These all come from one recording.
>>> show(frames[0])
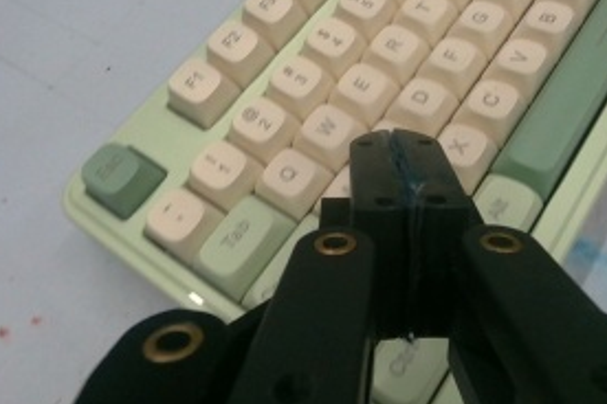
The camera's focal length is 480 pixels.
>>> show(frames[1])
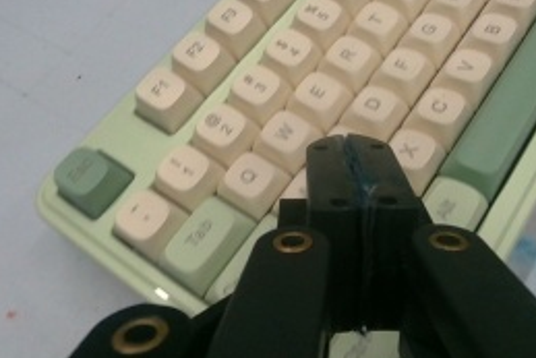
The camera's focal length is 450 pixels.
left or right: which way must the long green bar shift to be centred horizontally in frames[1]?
Left.
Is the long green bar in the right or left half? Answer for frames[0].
Right.
